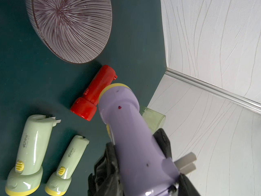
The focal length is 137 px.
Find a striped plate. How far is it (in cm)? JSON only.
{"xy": [70, 22], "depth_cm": 20.6}
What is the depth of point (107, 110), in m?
0.140
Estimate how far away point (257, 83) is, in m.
0.546
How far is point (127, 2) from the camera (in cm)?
31.4
